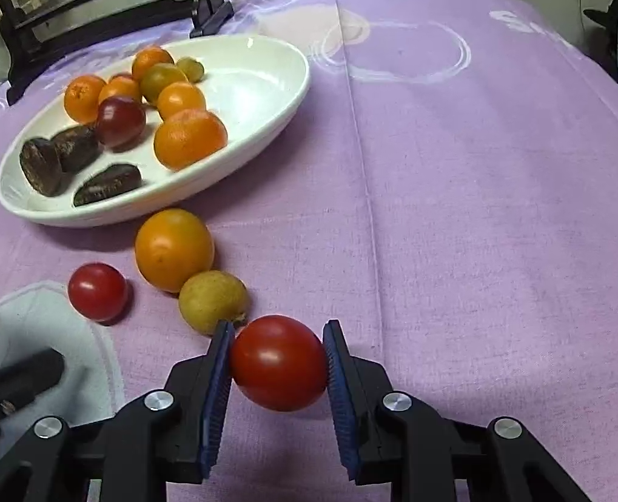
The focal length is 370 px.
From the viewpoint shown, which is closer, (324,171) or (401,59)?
(324,171)

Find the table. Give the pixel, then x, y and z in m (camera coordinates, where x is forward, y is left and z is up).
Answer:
(520, 218), at (0.170, -0.109, 0.016)

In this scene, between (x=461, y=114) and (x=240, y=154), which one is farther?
(x=461, y=114)

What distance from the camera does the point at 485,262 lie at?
158 millimetres

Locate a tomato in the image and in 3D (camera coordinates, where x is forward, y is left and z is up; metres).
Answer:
[97, 291], at (0.150, 0.095, -0.019)

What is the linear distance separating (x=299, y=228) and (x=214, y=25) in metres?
0.365

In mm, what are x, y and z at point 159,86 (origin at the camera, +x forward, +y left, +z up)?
(259, 117, 131)

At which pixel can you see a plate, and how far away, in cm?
(272, 91), 26.4 cm

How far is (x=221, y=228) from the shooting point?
0.194 m

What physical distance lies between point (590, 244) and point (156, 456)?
203mm

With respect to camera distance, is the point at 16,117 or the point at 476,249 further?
the point at 16,117

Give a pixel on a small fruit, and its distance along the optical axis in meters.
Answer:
[212,301], 0.143 meters

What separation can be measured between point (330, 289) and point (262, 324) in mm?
59

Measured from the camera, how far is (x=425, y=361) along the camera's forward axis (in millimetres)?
137

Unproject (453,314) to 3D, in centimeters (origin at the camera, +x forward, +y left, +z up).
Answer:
(14.6, -6.1, -2.7)

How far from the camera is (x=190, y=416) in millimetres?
74

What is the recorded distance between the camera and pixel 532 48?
287mm

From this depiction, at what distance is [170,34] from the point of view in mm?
420

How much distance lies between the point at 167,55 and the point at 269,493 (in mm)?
333

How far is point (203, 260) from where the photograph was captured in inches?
6.23

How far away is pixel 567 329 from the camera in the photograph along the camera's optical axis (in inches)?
5.14
